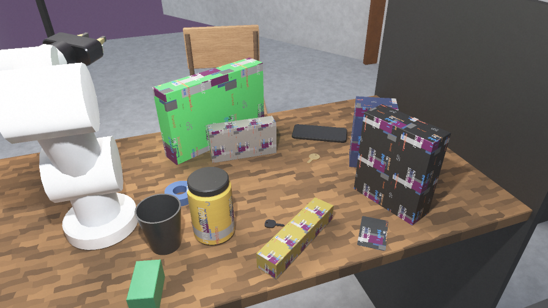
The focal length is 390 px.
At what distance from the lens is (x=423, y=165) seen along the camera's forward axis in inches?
28.37

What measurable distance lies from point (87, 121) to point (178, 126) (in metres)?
0.377

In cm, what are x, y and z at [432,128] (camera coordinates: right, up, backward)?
(29.9, 4.8, -73.0)

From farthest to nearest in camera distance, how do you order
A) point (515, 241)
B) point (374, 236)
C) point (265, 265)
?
point (515, 241)
point (374, 236)
point (265, 265)

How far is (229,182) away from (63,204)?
410 millimetres

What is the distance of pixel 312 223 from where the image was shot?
2.458 ft

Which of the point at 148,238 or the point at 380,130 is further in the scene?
the point at 380,130

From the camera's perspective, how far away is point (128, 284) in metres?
0.681

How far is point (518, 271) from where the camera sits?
5.880 ft

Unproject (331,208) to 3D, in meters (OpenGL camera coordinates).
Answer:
(0.116, -0.110, -0.786)

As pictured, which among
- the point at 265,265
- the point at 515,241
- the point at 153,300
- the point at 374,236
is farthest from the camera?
the point at 515,241

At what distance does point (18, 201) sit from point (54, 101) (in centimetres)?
46.3

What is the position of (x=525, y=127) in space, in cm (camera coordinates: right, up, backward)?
(52.6, 5.6, -81.3)

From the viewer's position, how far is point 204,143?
1017 millimetres

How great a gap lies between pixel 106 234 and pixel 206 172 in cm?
22.6

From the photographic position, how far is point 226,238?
2.479 feet

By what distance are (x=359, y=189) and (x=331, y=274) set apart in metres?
0.241

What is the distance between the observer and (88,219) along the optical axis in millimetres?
740

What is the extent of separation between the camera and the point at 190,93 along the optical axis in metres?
0.923

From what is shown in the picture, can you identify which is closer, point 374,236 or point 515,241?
point 374,236

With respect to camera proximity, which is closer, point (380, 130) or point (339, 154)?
point (380, 130)

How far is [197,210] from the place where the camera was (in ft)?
2.320

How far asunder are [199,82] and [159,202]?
1.076 feet
